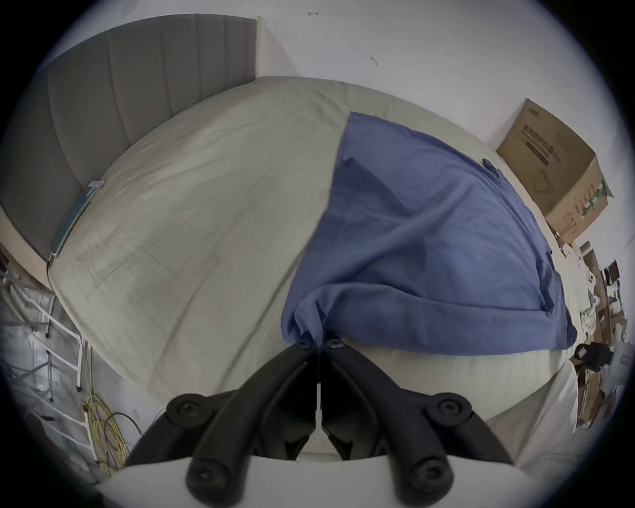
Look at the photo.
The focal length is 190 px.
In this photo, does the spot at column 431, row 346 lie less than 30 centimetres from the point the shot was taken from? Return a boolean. True
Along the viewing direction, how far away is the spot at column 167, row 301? Approximately 11.5 centimetres.
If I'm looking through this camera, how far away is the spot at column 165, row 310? Approximately 11.2 centimetres.
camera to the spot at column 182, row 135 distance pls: Approximately 25.0 centimetres.
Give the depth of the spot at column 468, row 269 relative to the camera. Approximately 17.9 centimetres.
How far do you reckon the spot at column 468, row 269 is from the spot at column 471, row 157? Approximately 47.0 centimetres.
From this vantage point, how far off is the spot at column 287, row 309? Approximately 12.6 centimetres.
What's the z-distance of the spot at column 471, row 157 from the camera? Approximately 39.2 centimetres.
